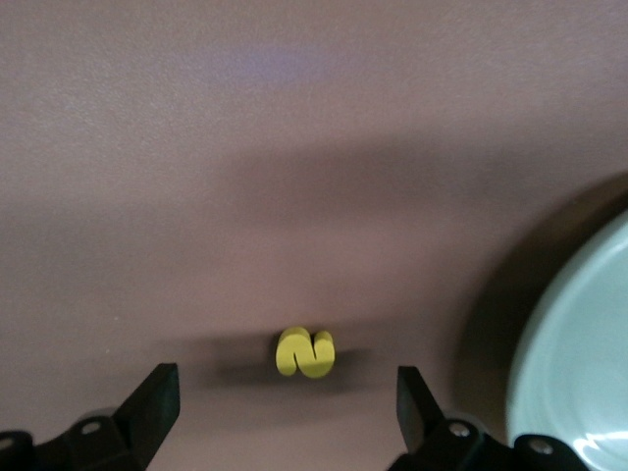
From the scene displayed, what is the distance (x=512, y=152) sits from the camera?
0.149 metres

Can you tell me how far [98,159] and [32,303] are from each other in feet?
0.231

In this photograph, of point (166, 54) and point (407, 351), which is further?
point (407, 351)

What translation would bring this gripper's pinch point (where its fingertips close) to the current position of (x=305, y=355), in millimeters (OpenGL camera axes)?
(6, 10, 4)

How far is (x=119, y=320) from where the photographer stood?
0.535ft

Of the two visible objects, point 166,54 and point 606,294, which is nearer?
point 166,54

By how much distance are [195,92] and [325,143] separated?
5.2 centimetres

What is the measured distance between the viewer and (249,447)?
0.181 meters

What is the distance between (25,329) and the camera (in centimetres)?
16.3

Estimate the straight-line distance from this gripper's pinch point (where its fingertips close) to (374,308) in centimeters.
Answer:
4.6

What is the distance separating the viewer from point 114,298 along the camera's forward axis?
0.526 ft

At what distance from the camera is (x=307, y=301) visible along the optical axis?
163 mm

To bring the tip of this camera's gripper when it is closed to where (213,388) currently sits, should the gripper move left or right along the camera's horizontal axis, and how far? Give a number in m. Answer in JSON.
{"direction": "left", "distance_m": 0.036}

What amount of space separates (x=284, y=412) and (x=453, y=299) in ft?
0.306

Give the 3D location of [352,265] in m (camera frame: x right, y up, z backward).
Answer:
(0.015, -0.012, -0.159)

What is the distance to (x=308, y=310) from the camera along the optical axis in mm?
164

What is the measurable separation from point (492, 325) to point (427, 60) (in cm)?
11.4

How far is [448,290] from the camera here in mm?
162

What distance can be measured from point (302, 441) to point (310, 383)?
32mm

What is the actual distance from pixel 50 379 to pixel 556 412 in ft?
0.754

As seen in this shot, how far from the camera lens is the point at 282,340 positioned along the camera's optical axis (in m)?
0.159

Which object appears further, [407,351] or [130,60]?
[407,351]

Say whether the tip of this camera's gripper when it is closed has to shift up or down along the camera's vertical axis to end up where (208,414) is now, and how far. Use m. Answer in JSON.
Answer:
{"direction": "down", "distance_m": 0.023}

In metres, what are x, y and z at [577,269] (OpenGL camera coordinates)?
(0.099, -0.012, -0.143)

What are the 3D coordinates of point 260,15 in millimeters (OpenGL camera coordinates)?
(-20, 79, -135)
